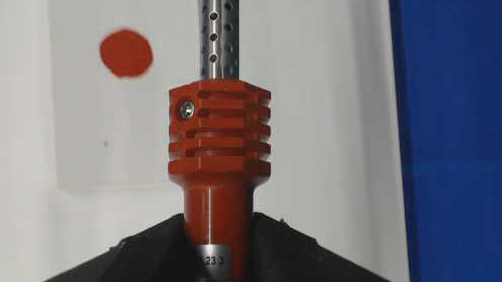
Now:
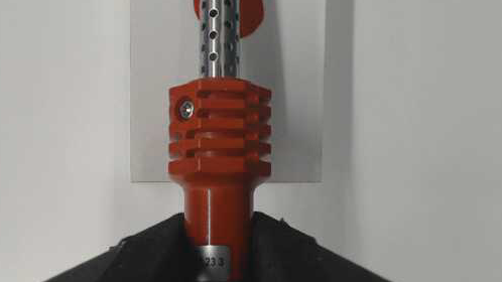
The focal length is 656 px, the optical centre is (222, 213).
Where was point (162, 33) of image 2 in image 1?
[78, 77]
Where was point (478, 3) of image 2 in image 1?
[325, 44]
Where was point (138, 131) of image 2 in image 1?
[63, 151]
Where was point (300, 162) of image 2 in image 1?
hidden
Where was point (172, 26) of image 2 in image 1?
[86, 72]
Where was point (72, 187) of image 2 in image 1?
[14, 201]
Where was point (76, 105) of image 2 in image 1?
[15, 136]
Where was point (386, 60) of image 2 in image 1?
hidden
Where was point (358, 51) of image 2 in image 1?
hidden
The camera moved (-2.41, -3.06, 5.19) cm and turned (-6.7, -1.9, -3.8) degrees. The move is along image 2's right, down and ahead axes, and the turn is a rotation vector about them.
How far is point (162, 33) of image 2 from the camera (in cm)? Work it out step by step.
Match in image 1: (78, 77)
Lens distortion: small
With the camera's turn undone = (78, 77) rotated by (6.7, 1.9, 3.8) degrees = (108, -13)
Parallax in x = 108 - 162 = -54 px
Pixels from centre = 108 - 222 = -114 px
Depth = (focal length × move right - pixels from centre × move ahead) / parallax = (656 × (-2.41) - (-114) × 5.19) / (-54) = (-1580.96 - (-591.66)) / (-54) = -989.3 / (-54) = 18.3 cm
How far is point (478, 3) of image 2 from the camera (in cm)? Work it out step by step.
Match in image 1: (325, 44)
Lens distortion: small
With the camera's turn undone = (325, 44) rotated by (6.7, 1.9, 3.8) degrees = (366, -34)
Parallax in x = 366 - 478 = -112 px
Pixels from centre = 366 - 222 = 144 px
Depth = (focal length × move right - pixels from centre × move ahead) / parallax = (656 × (-2.41) - 144 × 5.19) / (-112) = (-1580.96 - 747.36) / (-112) = -2328.32 / (-112) = 20.8 cm
